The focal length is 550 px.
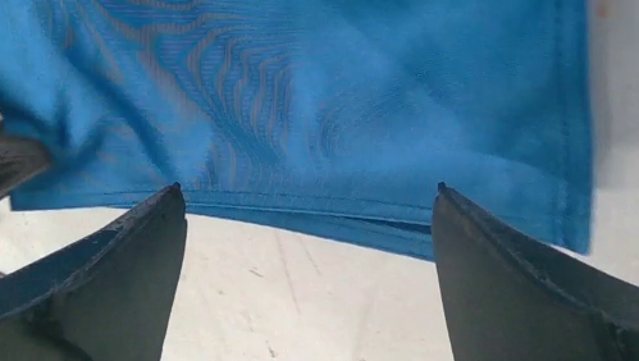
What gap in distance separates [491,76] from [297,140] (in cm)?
7.2

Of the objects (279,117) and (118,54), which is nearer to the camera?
(279,117)

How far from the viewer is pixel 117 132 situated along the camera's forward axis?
0.234 metres

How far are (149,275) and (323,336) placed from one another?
0.526 ft

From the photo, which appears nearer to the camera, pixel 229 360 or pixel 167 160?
pixel 167 160

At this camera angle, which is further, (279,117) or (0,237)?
(0,237)

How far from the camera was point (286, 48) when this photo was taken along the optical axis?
171mm

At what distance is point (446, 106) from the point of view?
15.4 cm

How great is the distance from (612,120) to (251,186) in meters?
0.125

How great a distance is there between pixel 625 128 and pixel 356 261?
113mm

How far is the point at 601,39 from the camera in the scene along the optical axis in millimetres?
130

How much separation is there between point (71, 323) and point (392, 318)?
168mm

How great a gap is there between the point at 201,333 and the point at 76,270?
0.248 meters

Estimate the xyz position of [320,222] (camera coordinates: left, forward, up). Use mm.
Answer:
(0, 201, -15)

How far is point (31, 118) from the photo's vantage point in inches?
9.98

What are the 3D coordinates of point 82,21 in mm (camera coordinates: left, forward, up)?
(92, 209, 62)

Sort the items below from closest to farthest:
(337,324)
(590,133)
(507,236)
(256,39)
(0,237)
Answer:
1. (507,236)
2. (590,133)
3. (256,39)
4. (337,324)
5. (0,237)

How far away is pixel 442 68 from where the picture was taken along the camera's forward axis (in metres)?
0.148

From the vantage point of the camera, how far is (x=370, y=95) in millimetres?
166

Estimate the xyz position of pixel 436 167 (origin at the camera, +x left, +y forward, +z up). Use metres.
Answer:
(-0.035, 0.167, 0.004)

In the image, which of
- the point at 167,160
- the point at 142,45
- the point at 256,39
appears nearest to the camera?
the point at 256,39

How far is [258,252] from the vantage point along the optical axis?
25.1cm

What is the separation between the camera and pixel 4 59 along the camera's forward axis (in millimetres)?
240
